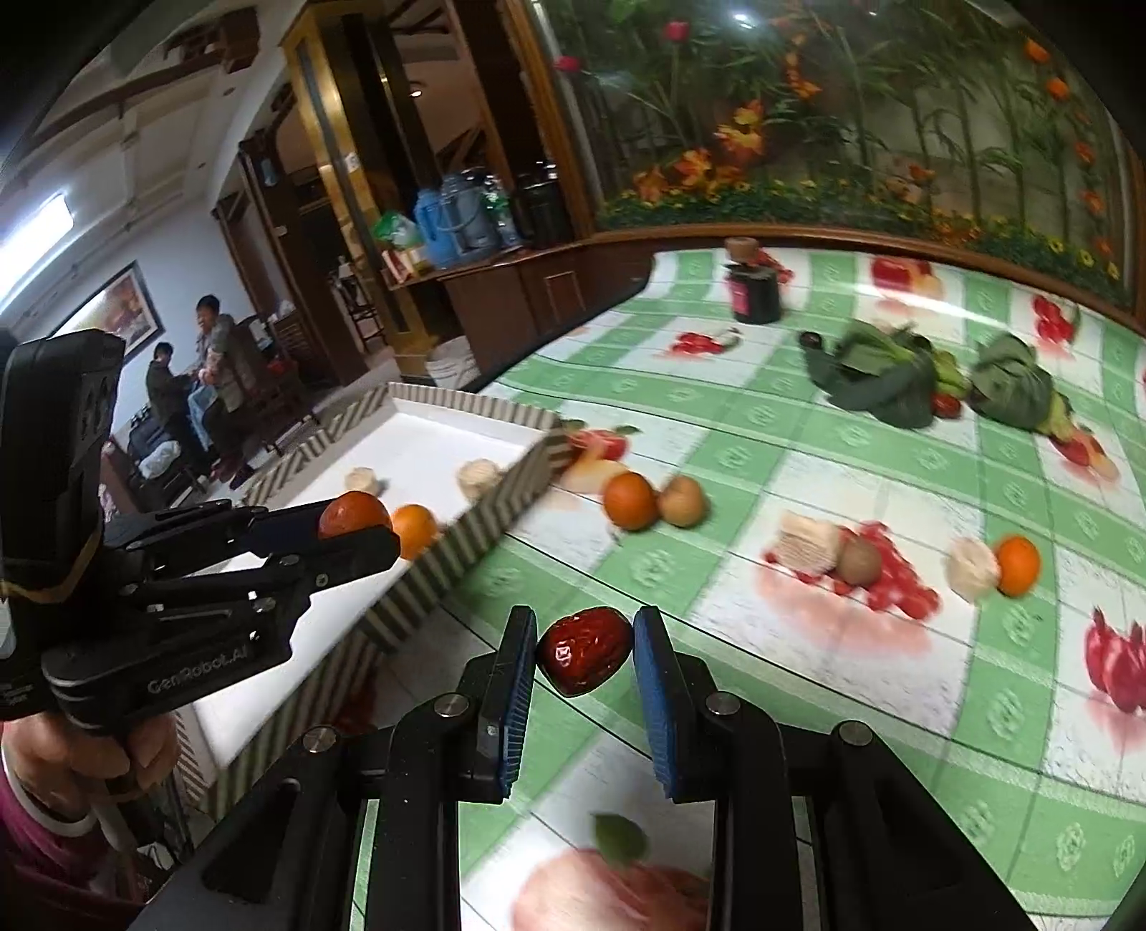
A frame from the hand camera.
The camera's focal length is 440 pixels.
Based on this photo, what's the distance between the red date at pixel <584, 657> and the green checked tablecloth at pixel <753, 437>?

About 21.9 centimeters

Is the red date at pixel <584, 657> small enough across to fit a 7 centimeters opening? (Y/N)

Y

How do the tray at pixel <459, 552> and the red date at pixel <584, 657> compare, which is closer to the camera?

The red date

